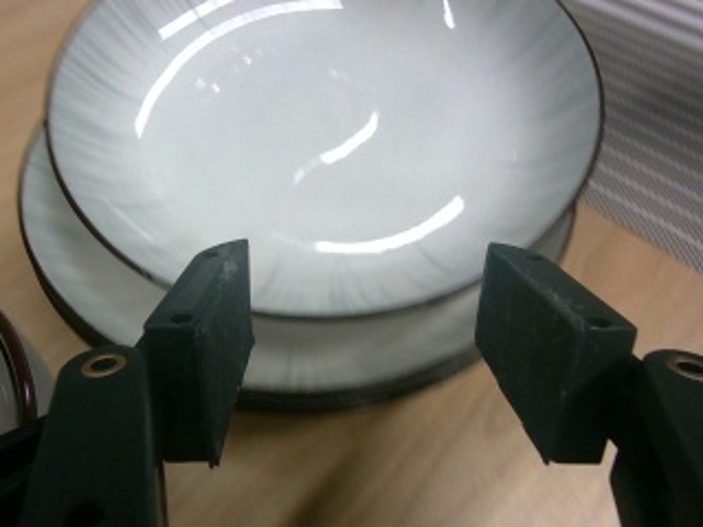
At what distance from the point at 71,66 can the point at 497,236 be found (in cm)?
16.2

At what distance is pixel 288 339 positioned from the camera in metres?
0.14

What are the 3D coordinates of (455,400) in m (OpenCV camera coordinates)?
(0.033, 0.043, 0.152)

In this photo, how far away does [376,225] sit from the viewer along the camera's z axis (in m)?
0.18

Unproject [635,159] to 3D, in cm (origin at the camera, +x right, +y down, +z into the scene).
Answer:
(12.7, -4.7, 22.1)

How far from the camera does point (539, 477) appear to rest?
0.462 feet

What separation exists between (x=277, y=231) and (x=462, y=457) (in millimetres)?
96

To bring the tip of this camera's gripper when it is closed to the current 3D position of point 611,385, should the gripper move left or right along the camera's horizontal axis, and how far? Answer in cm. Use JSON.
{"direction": "right", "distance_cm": 3.6}

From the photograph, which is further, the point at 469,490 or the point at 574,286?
the point at 469,490

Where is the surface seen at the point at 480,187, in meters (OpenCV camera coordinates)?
(0.048, -0.028, 0.182)

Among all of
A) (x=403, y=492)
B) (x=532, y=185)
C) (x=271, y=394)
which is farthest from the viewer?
(x=532, y=185)

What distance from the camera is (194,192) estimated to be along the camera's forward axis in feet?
0.58

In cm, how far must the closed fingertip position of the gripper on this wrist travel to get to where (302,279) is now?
5.2

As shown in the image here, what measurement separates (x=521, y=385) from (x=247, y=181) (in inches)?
5.18

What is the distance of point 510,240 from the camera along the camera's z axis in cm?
16.1

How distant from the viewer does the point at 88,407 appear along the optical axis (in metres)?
0.05

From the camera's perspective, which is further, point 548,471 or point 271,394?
point 548,471

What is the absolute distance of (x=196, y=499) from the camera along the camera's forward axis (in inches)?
5.14

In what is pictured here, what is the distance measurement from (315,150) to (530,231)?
0.293 ft

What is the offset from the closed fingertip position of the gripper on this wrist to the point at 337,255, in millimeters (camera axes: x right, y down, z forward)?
(-8, -10, 55)

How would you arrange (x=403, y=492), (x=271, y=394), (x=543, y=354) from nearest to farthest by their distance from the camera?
(x=543, y=354) → (x=271, y=394) → (x=403, y=492)

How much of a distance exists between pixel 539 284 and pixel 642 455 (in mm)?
30

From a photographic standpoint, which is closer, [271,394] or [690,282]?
[271,394]

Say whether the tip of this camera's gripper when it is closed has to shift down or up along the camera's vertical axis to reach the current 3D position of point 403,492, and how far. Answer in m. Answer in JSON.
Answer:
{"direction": "down", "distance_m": 0.057}

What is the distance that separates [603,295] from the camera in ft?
0.58

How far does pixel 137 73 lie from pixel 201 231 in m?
0.07

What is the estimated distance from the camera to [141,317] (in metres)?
0.13
